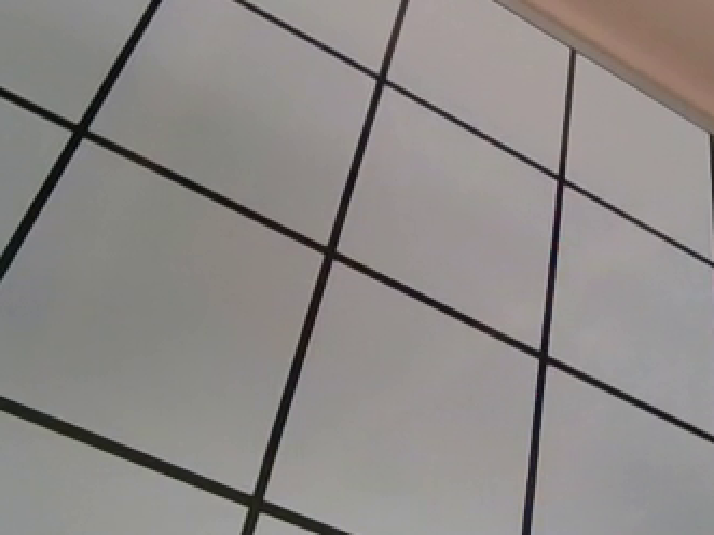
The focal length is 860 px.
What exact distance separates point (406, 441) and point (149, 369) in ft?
0.304

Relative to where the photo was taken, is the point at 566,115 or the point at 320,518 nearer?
the point at 320,518

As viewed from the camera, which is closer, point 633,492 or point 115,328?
point 115,328

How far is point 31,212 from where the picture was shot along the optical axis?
276 mm

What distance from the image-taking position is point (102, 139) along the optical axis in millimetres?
302

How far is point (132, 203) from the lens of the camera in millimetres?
295

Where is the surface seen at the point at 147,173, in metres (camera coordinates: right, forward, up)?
(-0.074, 0.303, 0.033)

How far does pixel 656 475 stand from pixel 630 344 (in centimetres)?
5.9

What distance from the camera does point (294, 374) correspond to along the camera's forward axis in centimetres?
29.3

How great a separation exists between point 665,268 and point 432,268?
13.8 centimetres

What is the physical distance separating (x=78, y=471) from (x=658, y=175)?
1.081 feet

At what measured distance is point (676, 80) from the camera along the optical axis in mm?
494

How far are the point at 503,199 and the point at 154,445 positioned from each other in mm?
195

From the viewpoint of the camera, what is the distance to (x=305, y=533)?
26.8 cm

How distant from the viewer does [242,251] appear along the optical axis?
0.306 meters

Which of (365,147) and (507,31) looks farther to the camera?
(507,31)

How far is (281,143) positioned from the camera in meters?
0.338

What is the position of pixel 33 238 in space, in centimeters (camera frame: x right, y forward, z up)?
(-10.3, 27.3, 0.9)

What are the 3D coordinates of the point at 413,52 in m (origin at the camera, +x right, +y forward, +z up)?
(0.026, 0.401, 0.101)

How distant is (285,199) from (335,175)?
28mm

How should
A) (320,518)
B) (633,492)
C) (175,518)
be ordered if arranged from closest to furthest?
(175,518)
(320,518)
(633,492)

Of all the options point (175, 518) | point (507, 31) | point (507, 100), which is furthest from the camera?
point (507, 31)

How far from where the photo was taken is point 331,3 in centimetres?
39.1
